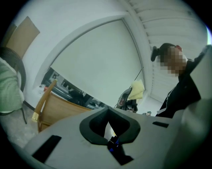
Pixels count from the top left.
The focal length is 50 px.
Input: From the camera's point of view, is the shelf at (62, 107) more than 770 mm away?
Output: no
Input: From the camera's point of view, is the cloth at (137, 89) more than 400 mm away?
Output: no
Input: From the camera's point of view, is the spot at pixel (129, 47) more than 2000 mm away?
Output: no
Input: From the camera's point of view, is the spot at pixel (104, 91) more than 520 mm away?
Output: yes
